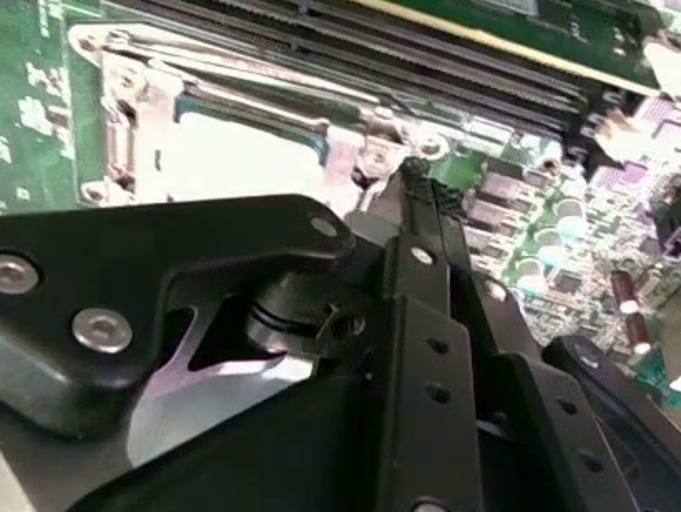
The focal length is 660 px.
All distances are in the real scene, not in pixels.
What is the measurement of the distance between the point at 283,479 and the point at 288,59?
0.119 metres

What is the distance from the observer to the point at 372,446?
7.2cm

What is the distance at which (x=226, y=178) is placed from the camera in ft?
0.624

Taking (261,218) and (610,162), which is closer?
(261,218)

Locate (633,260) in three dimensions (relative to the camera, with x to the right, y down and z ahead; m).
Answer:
(0.089, 0.001, 0.196)

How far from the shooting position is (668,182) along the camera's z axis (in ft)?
0.572

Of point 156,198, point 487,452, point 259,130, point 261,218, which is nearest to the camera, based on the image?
point 487,452

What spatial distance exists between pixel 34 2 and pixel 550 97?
0.131 m

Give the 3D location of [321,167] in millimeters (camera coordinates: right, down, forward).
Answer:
(-5, -24, 182)

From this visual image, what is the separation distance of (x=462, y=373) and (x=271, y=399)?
0.084 feet

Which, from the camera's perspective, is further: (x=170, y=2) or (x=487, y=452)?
(x=170, y=2)

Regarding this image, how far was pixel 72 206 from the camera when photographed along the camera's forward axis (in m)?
0.221

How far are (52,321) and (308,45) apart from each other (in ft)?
0.352

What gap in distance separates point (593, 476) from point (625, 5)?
0.349 feet

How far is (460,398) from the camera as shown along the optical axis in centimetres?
8.2

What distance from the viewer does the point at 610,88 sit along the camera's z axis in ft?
0.472

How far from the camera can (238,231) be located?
10.3 centimetres

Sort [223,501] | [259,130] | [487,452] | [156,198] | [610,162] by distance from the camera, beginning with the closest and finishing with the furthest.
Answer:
[223,501]
[487,452]
[610,162]
[259,130]
[156,198]

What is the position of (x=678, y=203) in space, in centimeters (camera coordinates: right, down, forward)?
(9.3, -1.4, 17.7)

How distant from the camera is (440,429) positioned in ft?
0.246

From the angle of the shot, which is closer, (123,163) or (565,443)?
(565,443)

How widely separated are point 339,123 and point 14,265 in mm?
111

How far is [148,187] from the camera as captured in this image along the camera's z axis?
0.199 meters
